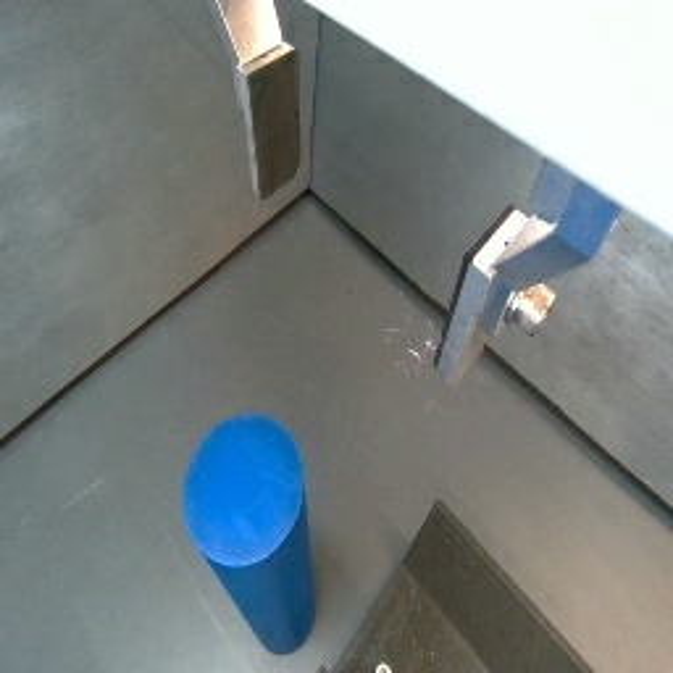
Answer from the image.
1. What distance is the spot at x=311, y=624 from the camera at? Answer in a sentence.
Along the camera's viewing axis, the spot at x=311, y=624 is 24cm out.
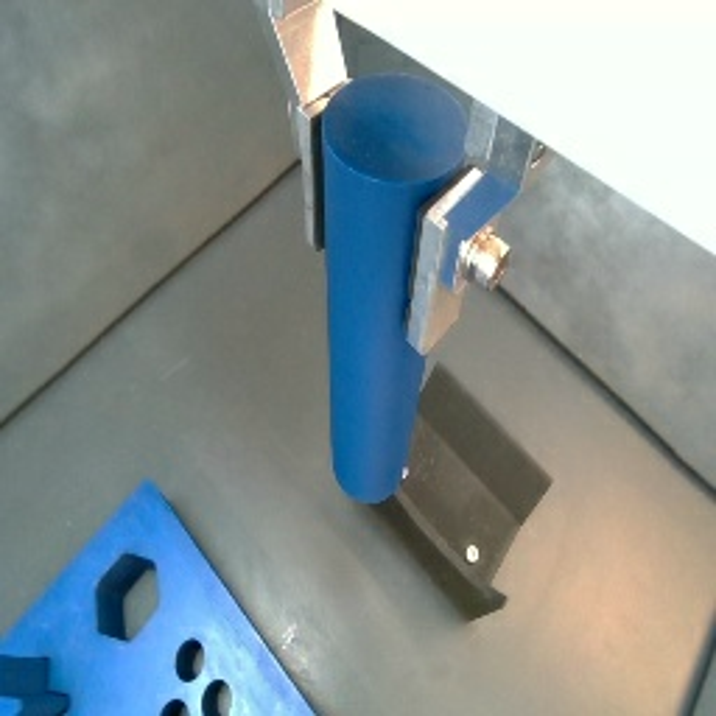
2. What distance is the spot at x=211, y=65 from the camera at? Answer in a sentence.
Along the camera's viewing axis, the spot at x=211, y=65 is 44cm out.
